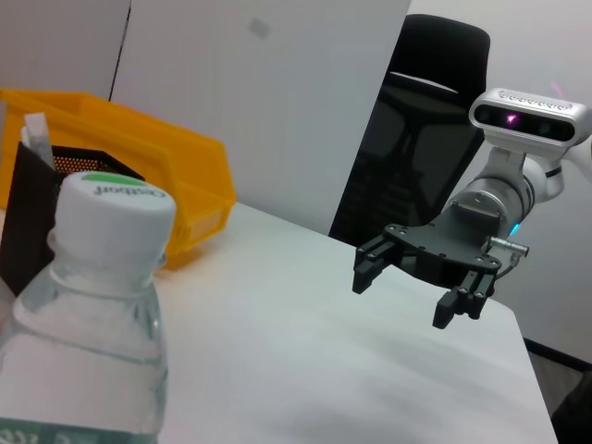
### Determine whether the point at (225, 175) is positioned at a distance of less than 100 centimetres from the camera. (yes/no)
Yes.

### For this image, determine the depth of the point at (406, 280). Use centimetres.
76.4 centimetres.

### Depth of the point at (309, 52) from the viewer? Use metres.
0.840 metres.

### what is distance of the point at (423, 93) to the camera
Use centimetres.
178.1 centimetres.

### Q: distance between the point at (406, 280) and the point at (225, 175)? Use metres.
0.295 metres.

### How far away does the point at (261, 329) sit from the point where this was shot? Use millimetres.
500 millimetres.

